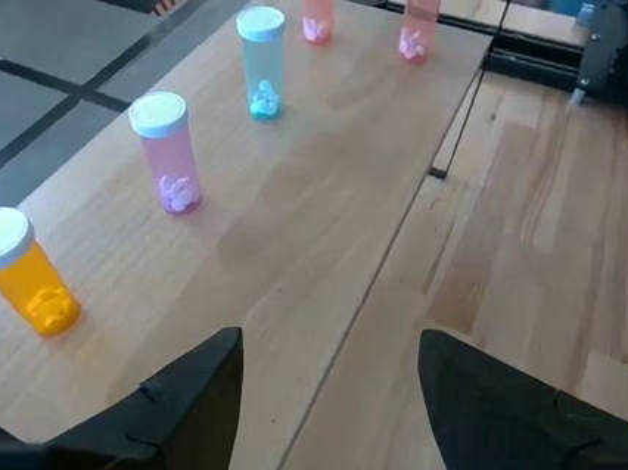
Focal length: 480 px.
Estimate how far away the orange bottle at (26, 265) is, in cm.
18.7
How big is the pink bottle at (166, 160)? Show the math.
Actual size ≈ 6.5 cm
Opposite edges: (155, 94), (175, 214)
Apparent size = sqrt((175 - 155)^2 + (214 - 94)^2) = 122 px
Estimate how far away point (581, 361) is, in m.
0.371
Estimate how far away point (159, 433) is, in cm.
6.0
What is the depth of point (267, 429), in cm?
19.6
